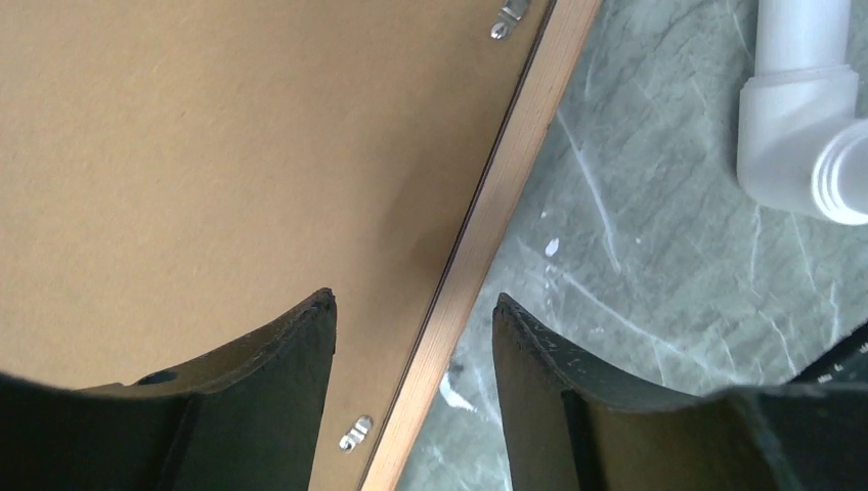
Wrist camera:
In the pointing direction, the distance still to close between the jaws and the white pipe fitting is 4.6 cm.
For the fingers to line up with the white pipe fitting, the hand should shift 13.4 cm right.
